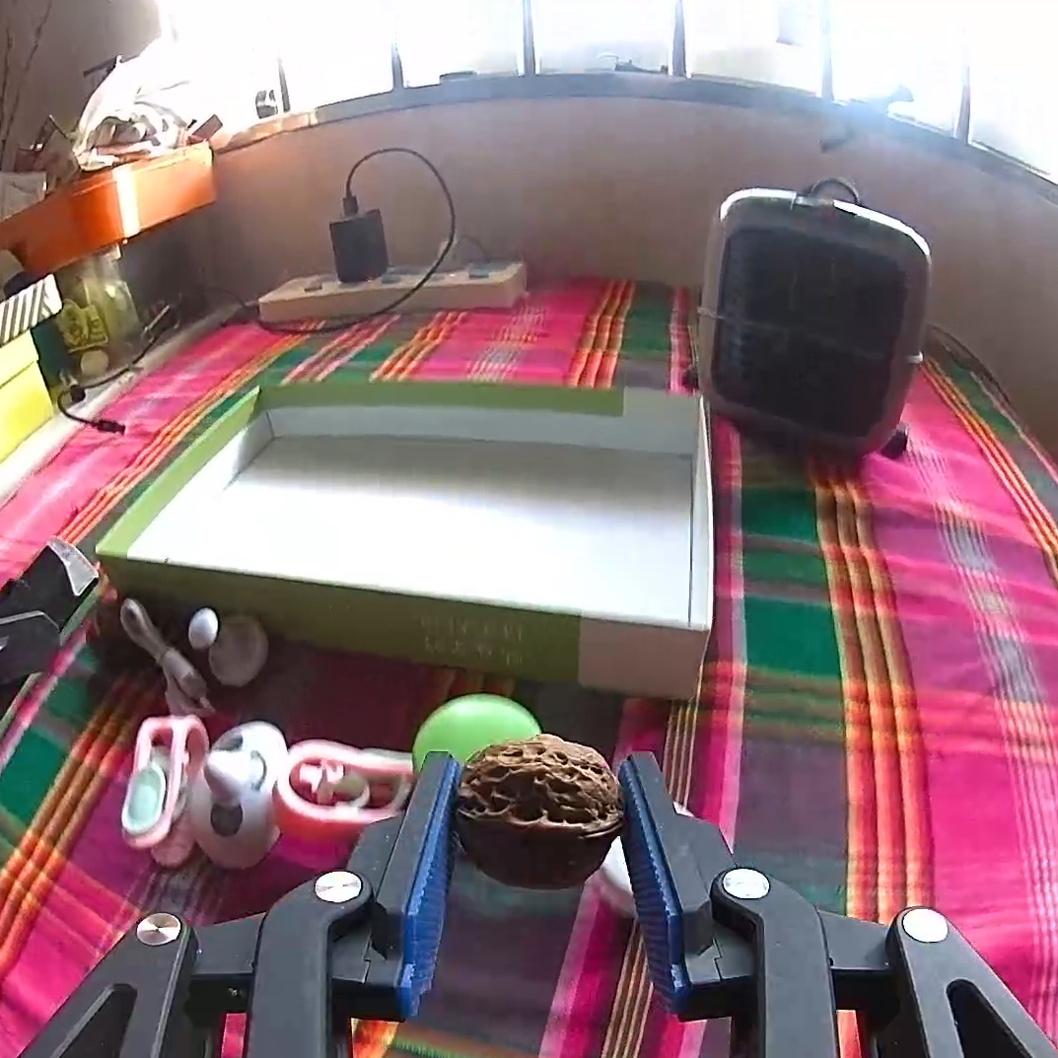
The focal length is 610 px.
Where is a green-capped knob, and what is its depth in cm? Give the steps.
Location: (474, 726)
Opposite edges: (412, 746), (522, 706)
Size in pixels = sqrt((522 - 412)^2 + (746 - 706)^2) = 117 px
Actual size: about 3.0 cm
Depth = focal length * actual size / size in pixels = 610 * 3.0 / 117 = 15.6 cm
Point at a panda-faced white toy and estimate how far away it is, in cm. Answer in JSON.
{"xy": [238, 795], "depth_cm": 14.9}
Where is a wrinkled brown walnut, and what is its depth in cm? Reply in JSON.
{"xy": [538, 810], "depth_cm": 10.1}
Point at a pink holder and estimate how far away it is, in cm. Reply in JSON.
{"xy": [341, 785], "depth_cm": 15.2}
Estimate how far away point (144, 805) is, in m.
0.145
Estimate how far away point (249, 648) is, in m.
0.197
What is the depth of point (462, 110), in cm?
43.1
